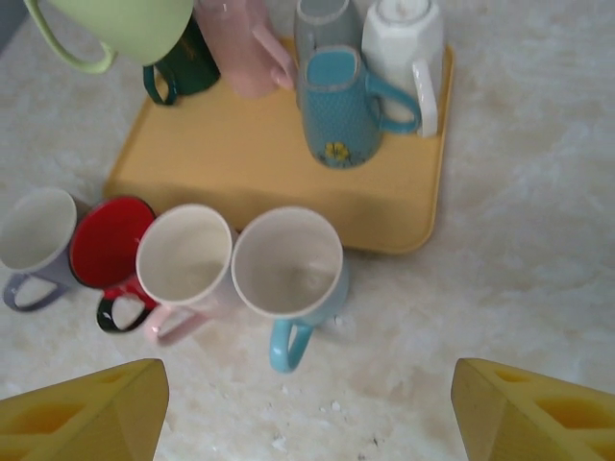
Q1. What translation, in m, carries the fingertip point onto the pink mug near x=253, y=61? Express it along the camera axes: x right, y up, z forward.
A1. (-0.062, 0.228, 0.327)

